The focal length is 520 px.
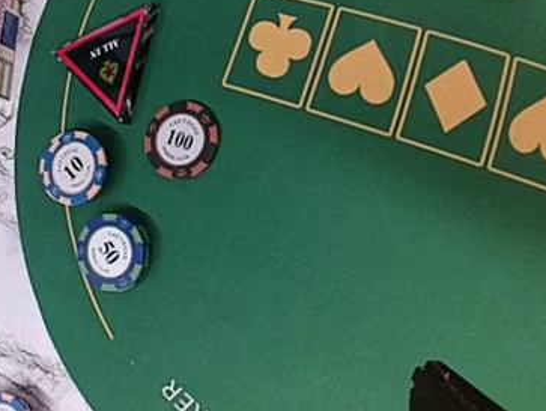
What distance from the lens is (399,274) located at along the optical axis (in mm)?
232

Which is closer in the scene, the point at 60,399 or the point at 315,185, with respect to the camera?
the point at 315,185

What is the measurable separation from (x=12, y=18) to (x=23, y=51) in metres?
0.024

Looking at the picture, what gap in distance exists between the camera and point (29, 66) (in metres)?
0.287

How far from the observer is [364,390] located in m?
0.231

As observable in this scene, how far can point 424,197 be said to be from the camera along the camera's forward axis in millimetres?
231

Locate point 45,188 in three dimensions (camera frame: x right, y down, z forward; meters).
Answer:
(-0.129, -0.008, 0.277)

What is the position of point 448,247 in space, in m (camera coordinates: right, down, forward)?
(0.080, 0.020, 0.227)

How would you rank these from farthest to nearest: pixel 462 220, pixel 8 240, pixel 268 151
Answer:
pixel 8 240
pixel 268 151
pixel 462 220

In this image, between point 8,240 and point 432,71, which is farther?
point 8,240

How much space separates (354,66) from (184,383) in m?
0.177

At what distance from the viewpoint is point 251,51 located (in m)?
0.254

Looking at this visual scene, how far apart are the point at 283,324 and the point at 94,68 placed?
167mm

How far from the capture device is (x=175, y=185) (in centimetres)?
25.9

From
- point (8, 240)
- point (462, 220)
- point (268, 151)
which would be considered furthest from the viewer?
point (8, 240)

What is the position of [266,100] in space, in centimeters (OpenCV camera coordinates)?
(-0.3, -5.1, 25.1)

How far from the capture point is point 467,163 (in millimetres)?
228

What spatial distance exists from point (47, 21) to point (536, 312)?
31.5 centimetres

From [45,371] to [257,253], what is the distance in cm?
14.5

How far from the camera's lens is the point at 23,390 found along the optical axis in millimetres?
275

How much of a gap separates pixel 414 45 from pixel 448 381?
18.3cm

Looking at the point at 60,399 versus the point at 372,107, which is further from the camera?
the point at 60,399

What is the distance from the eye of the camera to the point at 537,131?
0.220 meters
